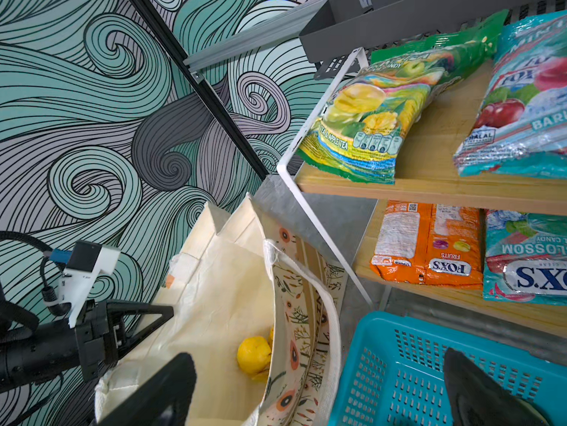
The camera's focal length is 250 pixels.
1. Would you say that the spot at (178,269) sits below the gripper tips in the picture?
no
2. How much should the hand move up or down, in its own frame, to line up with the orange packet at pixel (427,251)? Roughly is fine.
down 9 centimeters
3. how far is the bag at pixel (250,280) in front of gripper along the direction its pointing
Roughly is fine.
around 29 centimeters
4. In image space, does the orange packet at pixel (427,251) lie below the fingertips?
no
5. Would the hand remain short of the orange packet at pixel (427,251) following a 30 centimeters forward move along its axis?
no
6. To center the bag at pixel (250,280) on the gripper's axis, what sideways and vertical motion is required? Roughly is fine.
left 11 centimeters and down 20 centimeters
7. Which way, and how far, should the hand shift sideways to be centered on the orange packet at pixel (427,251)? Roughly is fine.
right 14 centimeters
